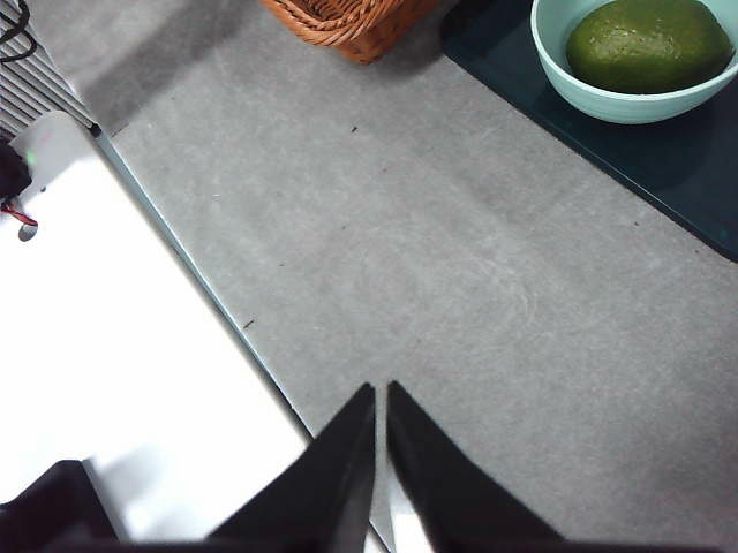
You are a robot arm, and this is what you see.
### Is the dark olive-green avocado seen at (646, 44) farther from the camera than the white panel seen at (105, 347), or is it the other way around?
white panel

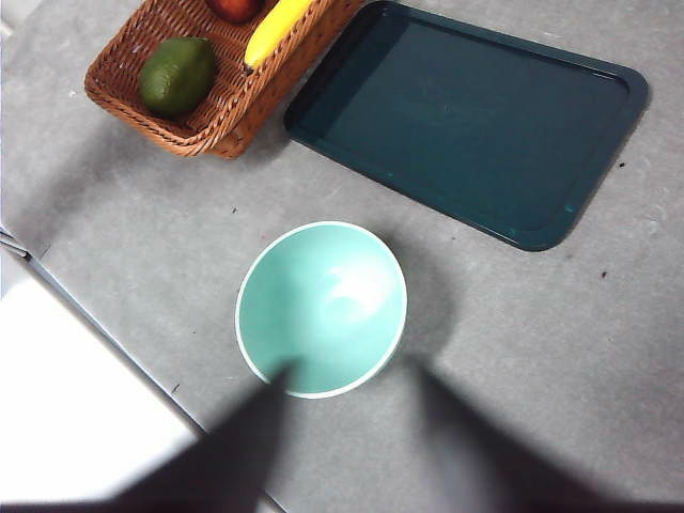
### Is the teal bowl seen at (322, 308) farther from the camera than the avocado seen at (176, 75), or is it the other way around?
avocado

